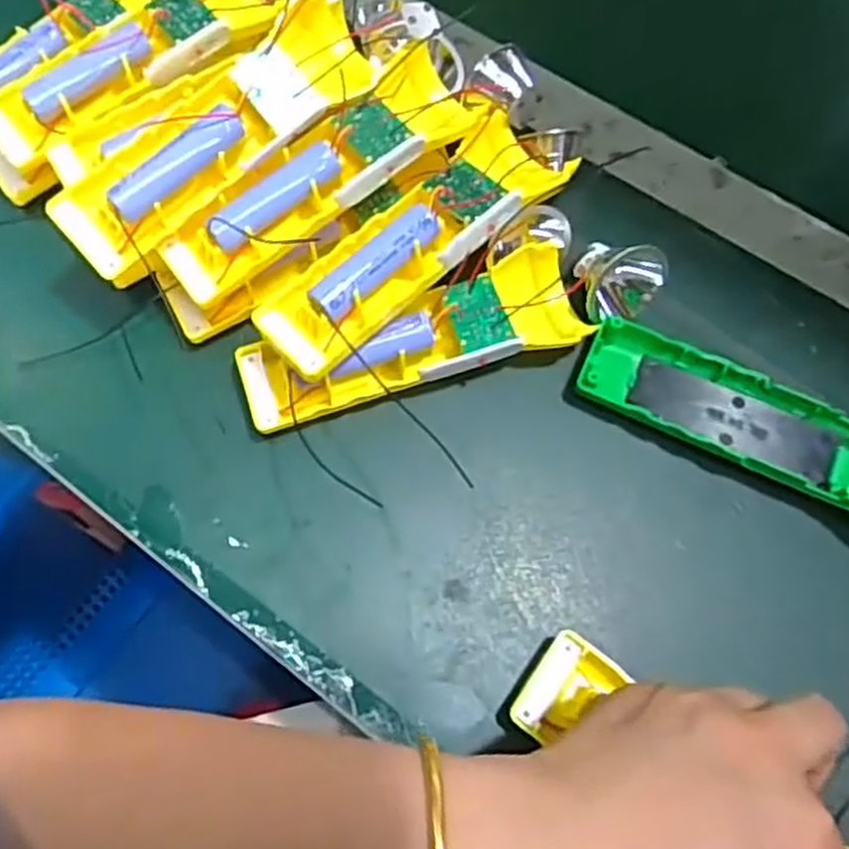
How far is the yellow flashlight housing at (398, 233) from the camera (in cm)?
36.6
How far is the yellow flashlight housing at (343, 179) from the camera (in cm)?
36.9
